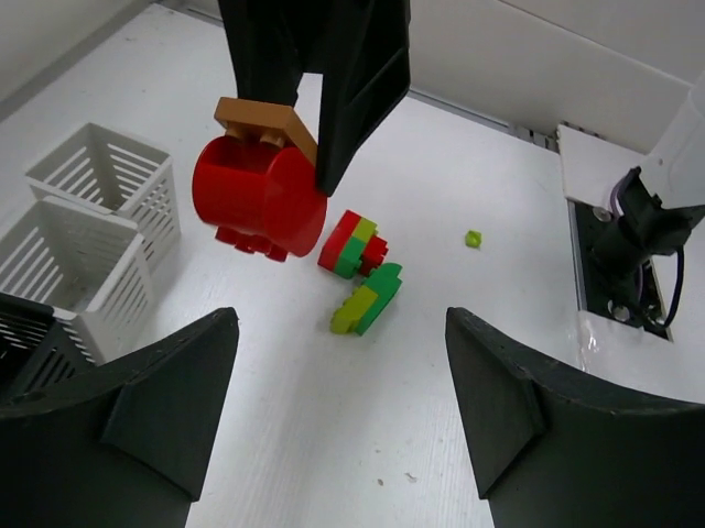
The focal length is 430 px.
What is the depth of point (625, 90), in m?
0.700
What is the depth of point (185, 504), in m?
0.107
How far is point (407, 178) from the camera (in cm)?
58.5
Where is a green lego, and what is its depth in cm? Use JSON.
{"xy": [474, 239], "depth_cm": 54.5}
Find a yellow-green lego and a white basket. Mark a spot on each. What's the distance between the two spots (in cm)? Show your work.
Yellow-green lego: at (348, 316), depth ≈ 41.2 cm
White basket: at (72, 259), depth ≈ 36.5 cm
Gap across the image ≈ 24.2 cm
Depth gap = 41.2 - 36.5 = 4.7 cm
Total distance = sqrt(gap across the image^2 + depth gap^2) = sqrt(24.2^2 + 4.7^2) = 24.7 cm
